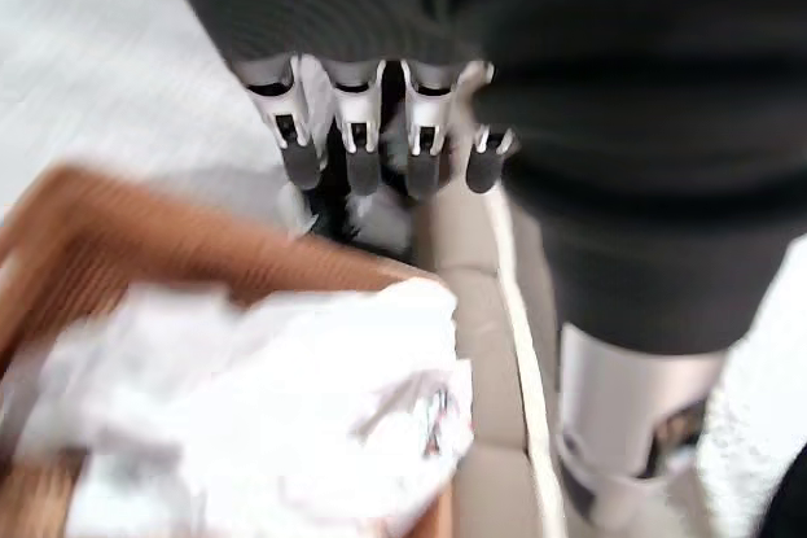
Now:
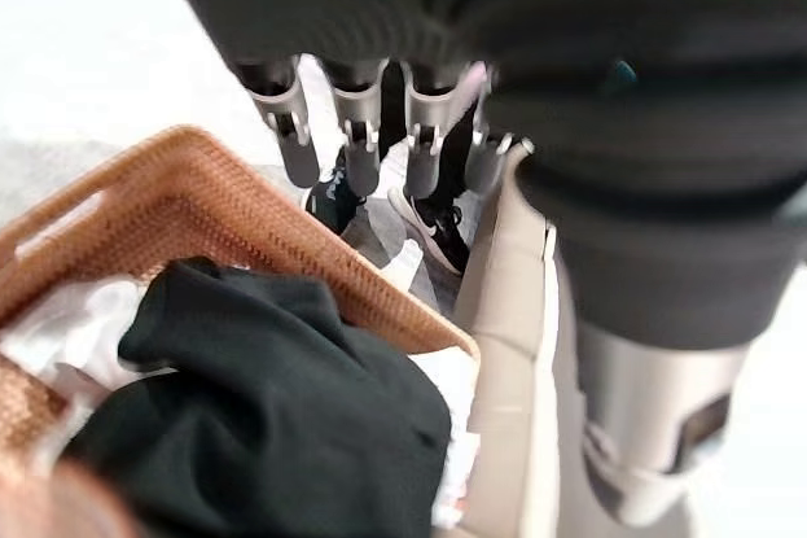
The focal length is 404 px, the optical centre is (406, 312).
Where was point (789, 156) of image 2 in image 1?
on the gripper
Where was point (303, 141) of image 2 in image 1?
on the gripper
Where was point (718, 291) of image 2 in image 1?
on the gripper
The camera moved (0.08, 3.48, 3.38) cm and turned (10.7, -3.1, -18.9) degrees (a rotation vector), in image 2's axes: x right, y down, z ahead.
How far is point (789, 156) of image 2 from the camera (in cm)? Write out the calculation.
In image 1: it moves with the camera, so can't triangulate
Depth by eye ≈ 4.9 cm
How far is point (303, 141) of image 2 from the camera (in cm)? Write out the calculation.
In image 1: it moves with the camera, so can't triangulate
Depth by eye ≈ 14.6 cm
